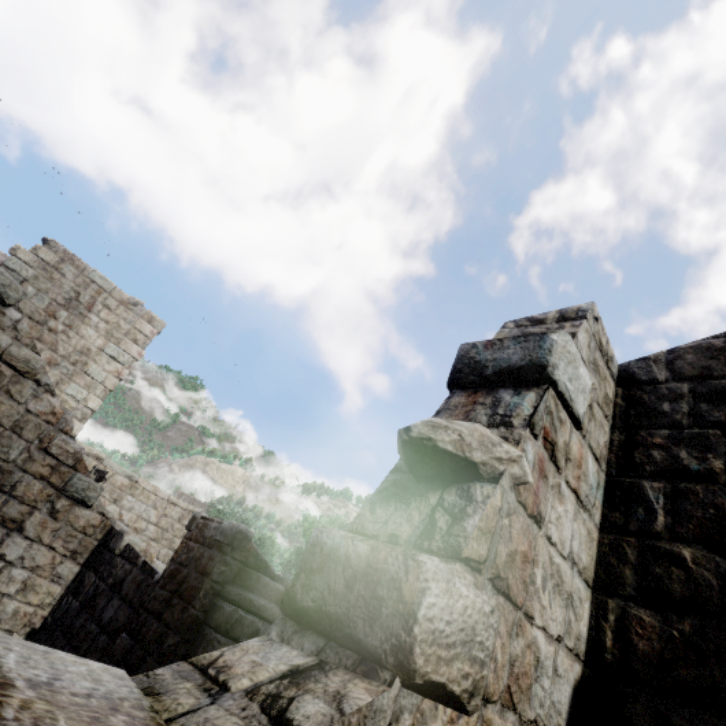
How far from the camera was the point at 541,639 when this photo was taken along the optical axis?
2.52 m

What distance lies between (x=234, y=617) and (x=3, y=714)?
454 cm

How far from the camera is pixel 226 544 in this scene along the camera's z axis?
18.0 feet

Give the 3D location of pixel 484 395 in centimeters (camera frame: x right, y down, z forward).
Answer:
(87, 24, 320)

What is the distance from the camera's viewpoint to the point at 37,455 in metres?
8.18

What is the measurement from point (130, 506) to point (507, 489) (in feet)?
48.9

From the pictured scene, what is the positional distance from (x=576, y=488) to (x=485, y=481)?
122 cm

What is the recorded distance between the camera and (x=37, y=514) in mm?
8048

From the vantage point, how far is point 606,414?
3.91m

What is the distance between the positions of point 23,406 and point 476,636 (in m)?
9.40

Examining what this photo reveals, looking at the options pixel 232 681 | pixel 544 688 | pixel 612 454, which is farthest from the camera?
pixel 612 454

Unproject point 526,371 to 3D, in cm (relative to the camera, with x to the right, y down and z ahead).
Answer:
(113, 7, 312)

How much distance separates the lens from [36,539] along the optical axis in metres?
7.98

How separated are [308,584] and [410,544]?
0.53m

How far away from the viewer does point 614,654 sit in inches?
114

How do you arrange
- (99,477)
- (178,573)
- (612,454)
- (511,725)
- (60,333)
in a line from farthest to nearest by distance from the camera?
1. (60,333)
2. (99,477)
3. (178,573)
4. (612,454)
5. (511,725)

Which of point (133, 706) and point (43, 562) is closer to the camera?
point (133, 706)

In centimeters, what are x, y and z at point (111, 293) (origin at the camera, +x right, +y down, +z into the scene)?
(-822, -222, 1398)

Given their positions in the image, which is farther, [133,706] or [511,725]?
[511,725]

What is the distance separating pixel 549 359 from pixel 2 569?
387 inches

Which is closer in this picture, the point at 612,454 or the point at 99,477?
the point at 612,454

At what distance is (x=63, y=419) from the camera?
8.58 metres
